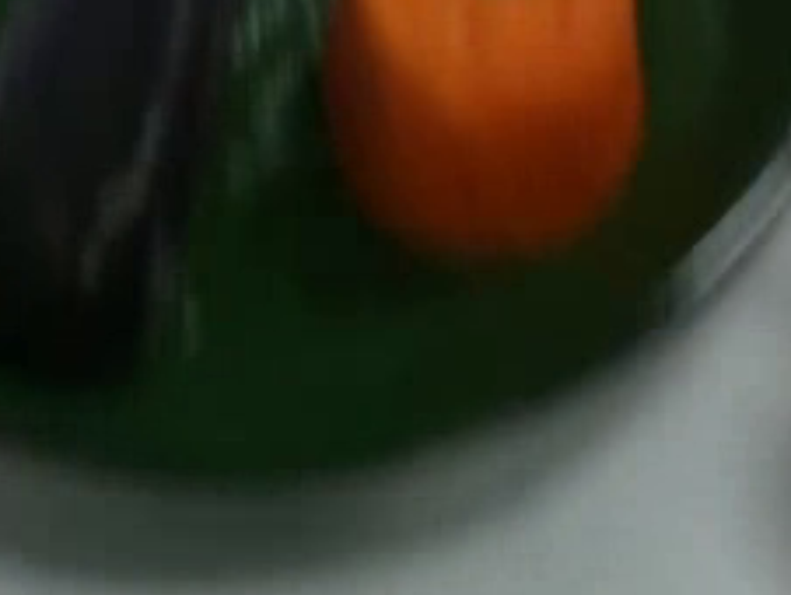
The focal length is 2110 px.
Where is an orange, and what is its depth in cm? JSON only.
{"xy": [481, 71], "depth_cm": 36.6}
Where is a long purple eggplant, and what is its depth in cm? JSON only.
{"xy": [124, 5], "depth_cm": 38.1}
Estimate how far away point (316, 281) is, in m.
0.401
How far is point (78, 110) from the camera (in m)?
0.373
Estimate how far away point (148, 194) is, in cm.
37.0
